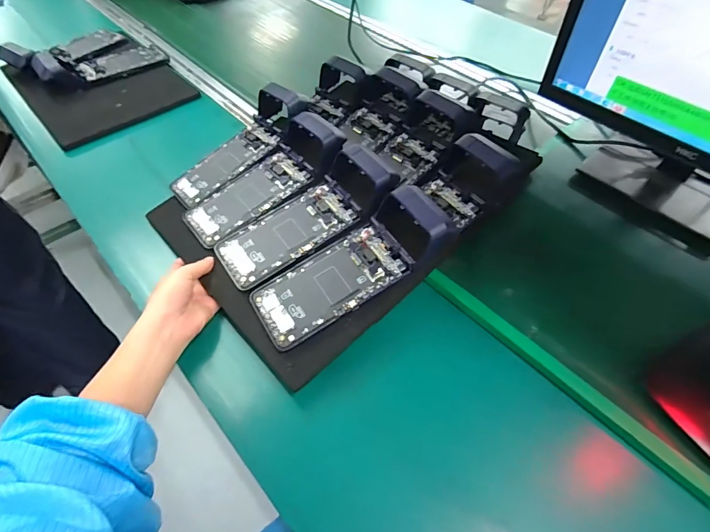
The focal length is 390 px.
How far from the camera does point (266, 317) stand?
41.1 centimetres

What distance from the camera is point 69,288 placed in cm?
85.7

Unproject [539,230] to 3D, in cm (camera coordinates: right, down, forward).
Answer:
(24.8, -4.8, 52.9)

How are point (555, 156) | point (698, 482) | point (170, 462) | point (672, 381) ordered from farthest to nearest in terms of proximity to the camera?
point (170, 462), point (555, 156), point (672, 381), point (698, 482)

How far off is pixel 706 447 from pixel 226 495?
850 millimetres

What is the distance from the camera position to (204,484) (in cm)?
85.9

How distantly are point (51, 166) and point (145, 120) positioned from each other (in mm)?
166

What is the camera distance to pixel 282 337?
0.40 meters

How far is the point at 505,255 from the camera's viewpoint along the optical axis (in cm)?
49.2

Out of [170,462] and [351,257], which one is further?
[170,462]

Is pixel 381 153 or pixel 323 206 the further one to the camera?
pixel 381 153

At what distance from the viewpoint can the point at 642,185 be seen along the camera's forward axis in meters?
0.61

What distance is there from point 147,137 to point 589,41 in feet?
2.33

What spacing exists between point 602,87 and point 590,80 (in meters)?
0.02

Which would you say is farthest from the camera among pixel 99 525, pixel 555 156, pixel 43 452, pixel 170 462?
pixel 170 462

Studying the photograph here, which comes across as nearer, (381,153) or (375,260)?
(375,260)

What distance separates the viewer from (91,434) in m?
0.32

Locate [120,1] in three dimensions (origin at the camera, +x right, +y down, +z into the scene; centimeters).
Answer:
(-62.0, -69.8, 104.1)

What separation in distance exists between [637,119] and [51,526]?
73.3 centimetres

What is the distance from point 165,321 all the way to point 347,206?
0.770 ft

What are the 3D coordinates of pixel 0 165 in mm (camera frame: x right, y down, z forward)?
(-1147, -324, 1272)

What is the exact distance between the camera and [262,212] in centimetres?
48.7

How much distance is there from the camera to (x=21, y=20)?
3.277 ft
